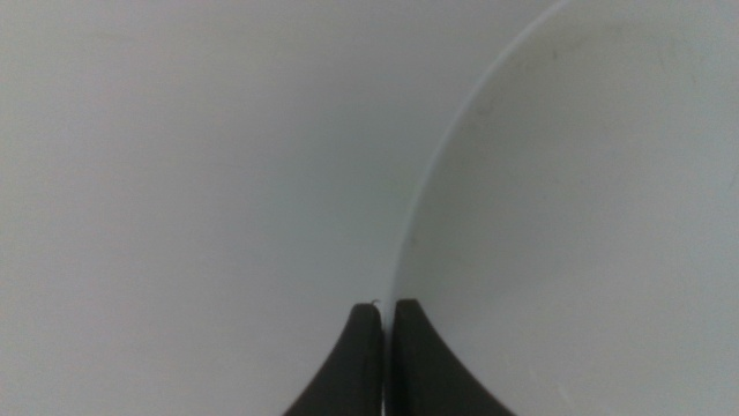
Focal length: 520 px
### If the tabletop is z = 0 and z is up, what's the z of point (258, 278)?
Its height is 0 millimetres.

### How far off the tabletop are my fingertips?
The drop is 124 millimetres.

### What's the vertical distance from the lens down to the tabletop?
It's 240 millimetres up.

